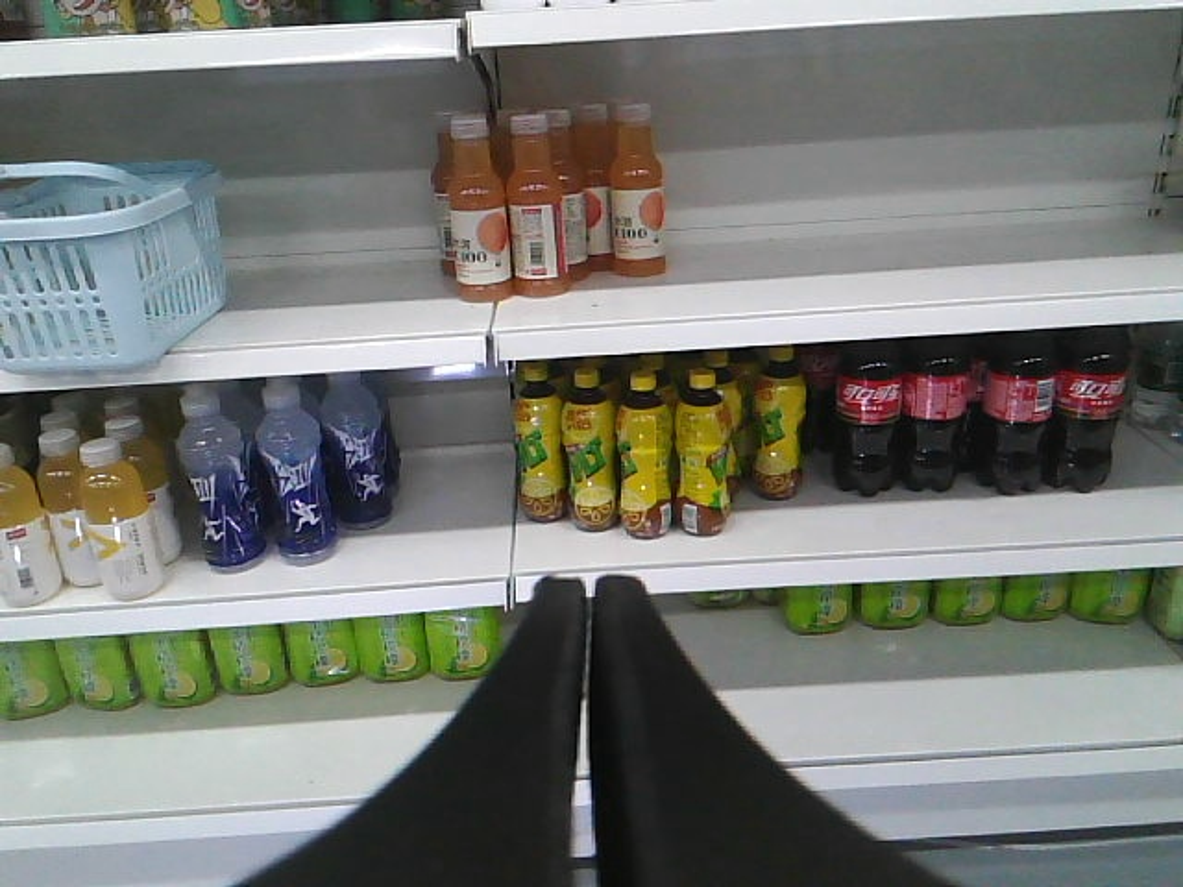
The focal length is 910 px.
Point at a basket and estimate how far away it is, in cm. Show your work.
Position in the image: (111, 257)
Edges: (113, 165), (113, 370)
Size in the image = 370 - 165 = 205 px
Actual size: about 18.9 cm
Distance = focal length * actual size / size in the image = 910 * 18.9 / 205 = 83.9 cm
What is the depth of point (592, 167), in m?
1.103
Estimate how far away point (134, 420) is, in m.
1.071
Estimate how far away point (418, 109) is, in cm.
118.8
